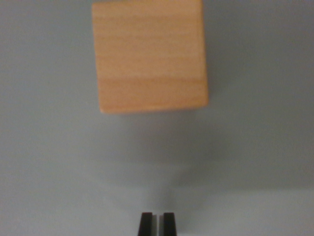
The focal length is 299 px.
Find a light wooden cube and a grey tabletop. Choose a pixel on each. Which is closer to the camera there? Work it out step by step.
Light wooden cube: pixel (149, 56), depth ≈ 11.9 cm
Grey tabletop: pixel (260, 162), depth ≈ 16.3 cm
Compare the depths: 11.9 < 16.3
Closer: light wooden cube
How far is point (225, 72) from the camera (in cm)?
16.2
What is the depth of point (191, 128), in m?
0.163
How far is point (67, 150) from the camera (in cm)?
16.4
